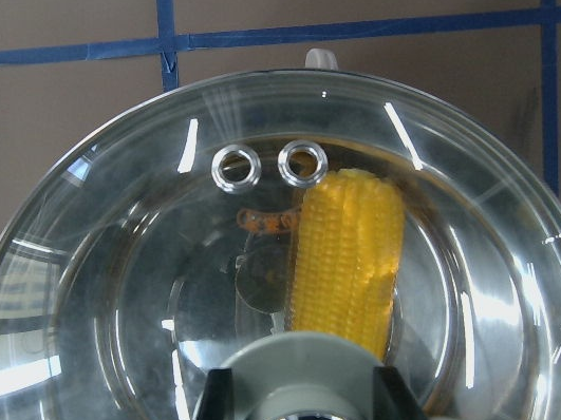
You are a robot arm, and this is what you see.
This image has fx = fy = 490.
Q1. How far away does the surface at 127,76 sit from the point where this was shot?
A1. That's 30.5 cm.

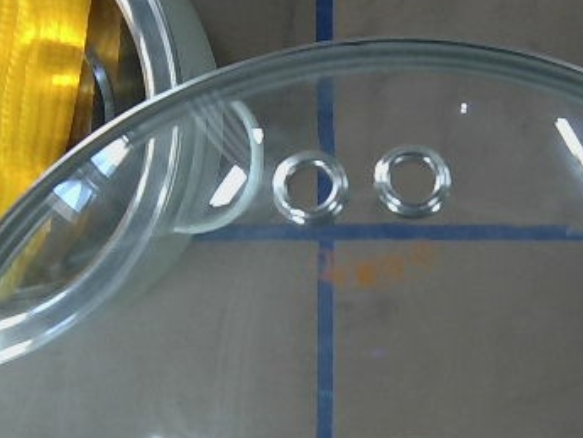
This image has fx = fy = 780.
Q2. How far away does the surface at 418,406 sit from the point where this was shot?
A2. That's 46.4 cm.

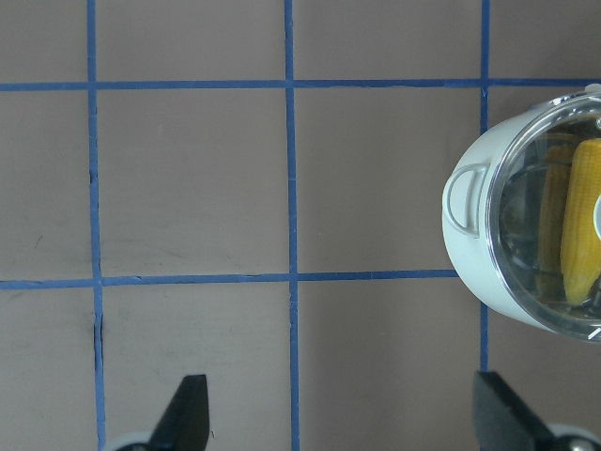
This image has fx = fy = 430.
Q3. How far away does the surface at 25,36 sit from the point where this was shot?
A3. That's 52.4 cm.

